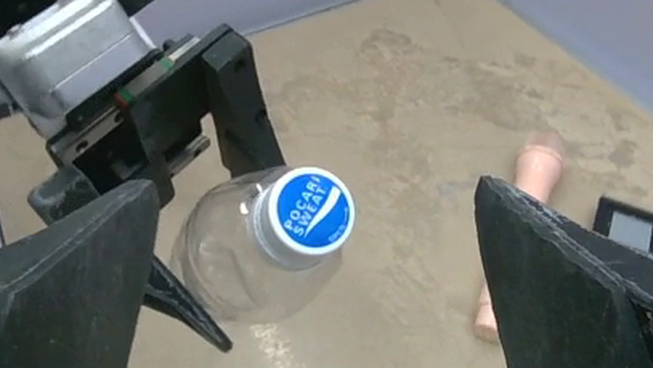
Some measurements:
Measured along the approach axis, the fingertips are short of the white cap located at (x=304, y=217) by 22mm.
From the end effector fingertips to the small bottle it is 78mm.
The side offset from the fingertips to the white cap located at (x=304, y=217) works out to 3mm to the left.
